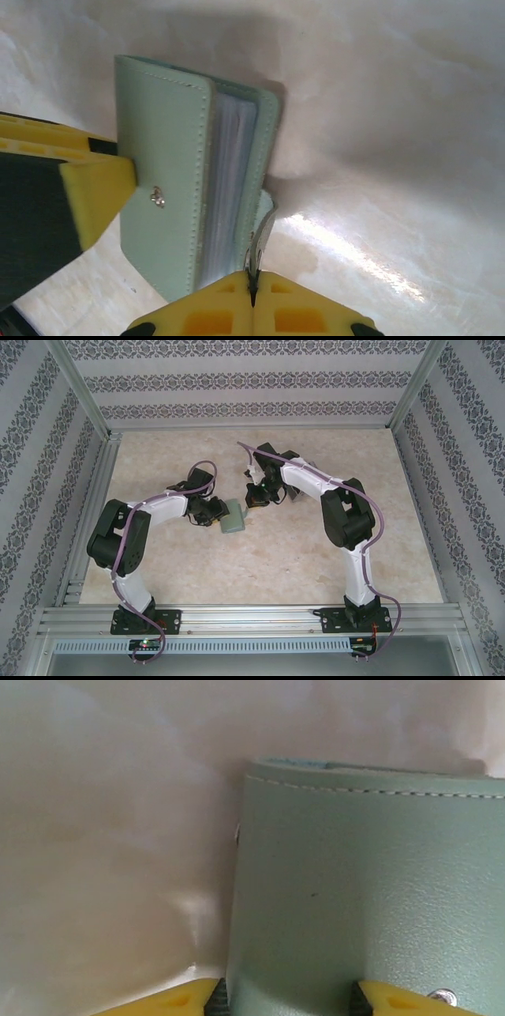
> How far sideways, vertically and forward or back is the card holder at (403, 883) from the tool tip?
right by 0.022 meters / up by 0.027 meters / forward by 0.004 meters
